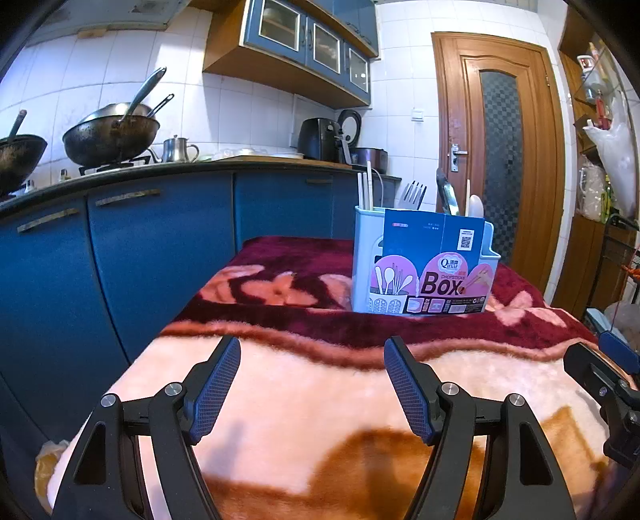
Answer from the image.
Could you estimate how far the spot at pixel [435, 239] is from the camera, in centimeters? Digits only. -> 23.3
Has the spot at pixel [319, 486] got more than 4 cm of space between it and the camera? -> Yes.
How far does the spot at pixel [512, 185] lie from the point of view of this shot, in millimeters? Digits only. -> 1043
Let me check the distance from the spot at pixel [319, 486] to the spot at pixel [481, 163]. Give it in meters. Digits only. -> 1.618
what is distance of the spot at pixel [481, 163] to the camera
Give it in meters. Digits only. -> 1.116
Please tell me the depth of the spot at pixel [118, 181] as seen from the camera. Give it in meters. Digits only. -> 0.354
